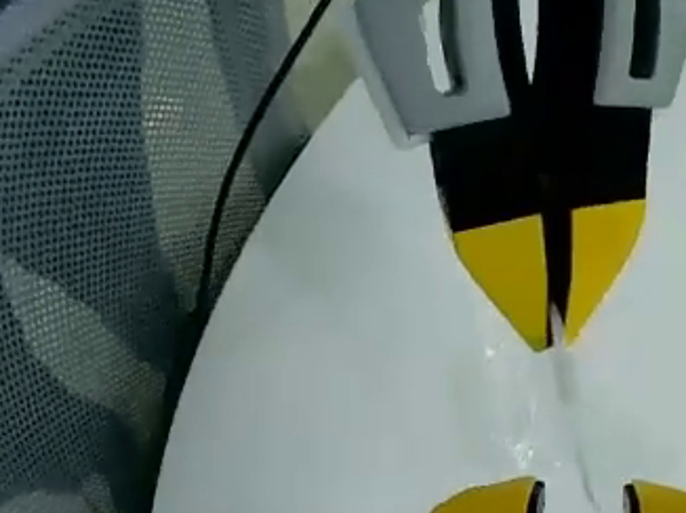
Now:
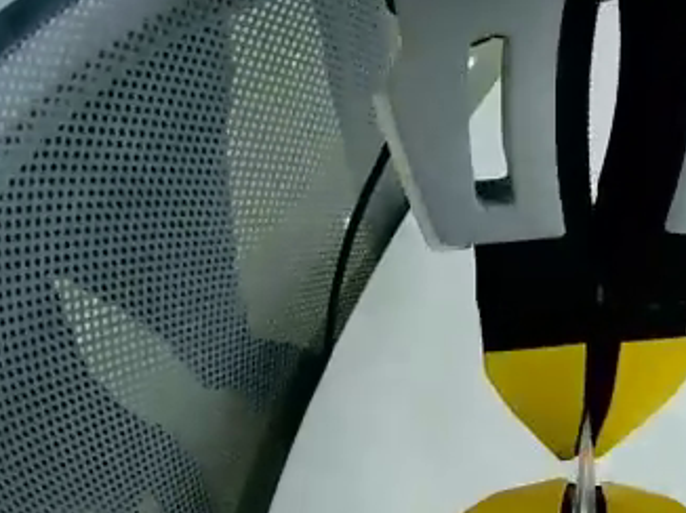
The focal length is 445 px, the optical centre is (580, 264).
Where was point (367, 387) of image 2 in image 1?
[250, 335]
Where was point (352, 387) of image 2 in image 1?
[237, 335]
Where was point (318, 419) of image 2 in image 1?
[208, 365]
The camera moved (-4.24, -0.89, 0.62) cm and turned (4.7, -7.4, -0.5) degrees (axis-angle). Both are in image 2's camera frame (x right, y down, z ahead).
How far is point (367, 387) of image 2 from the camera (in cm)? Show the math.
Match in image 1: (250, 335)
Lens distortion: too large to triangulate
Depth by eye ≈ 19.0 cm
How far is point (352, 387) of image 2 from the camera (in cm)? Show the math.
Match in image 1: (237, 335)
Lens distortion: too large to triangulate
Depth by eye ≈ 18.6 cm
